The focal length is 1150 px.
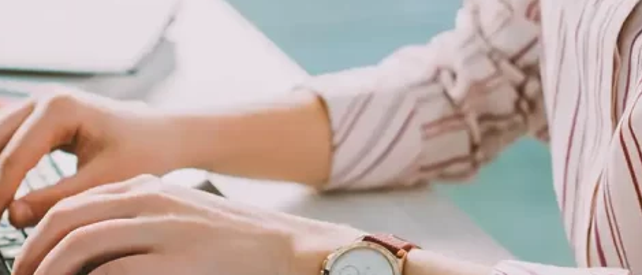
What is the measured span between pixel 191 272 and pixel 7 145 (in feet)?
0.71

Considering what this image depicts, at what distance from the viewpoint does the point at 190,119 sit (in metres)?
0.88

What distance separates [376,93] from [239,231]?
0.34 metres

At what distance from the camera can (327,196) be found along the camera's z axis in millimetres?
904

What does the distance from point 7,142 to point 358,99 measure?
1.01 ft

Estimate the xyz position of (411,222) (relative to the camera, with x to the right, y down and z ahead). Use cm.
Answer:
(7, 6, 85)

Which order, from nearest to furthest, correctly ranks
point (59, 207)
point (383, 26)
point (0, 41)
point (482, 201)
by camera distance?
point (59, 207) < point (0, 41) < point (482, 201) < point (383, 26)

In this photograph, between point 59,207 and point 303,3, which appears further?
point 303,3

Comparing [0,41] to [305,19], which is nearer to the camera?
[0,41]

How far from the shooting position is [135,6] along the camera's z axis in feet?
3.91

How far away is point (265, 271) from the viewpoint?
2.05ft

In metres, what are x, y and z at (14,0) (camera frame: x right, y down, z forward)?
(-0.33, -0.15, 1.20)

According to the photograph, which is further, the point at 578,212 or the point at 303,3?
the point at 303,3

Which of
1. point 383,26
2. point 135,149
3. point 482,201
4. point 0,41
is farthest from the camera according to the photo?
point 383,26

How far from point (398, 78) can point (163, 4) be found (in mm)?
324

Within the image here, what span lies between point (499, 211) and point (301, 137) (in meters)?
1.58

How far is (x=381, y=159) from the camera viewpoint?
0.92 metres

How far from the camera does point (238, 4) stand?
2.72 m

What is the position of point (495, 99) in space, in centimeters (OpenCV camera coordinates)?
(15, -3, 98)

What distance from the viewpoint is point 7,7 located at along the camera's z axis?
1.18 m

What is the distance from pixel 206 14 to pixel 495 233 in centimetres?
122

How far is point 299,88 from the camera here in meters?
0.97

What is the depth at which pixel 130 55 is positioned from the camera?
3.48ft
